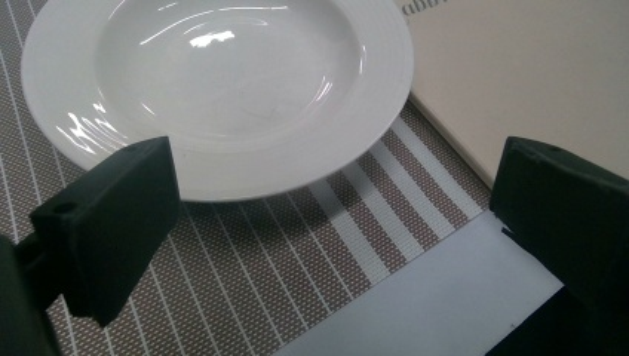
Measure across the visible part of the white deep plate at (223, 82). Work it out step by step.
Actual span ~ 18.7 cm
Edge pixels: (27, 100), (404, 100)
Apparent span = 404 - 27 = 377 px
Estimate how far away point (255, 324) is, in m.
0.14
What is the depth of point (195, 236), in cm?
16.1
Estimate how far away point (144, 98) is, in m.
0.19
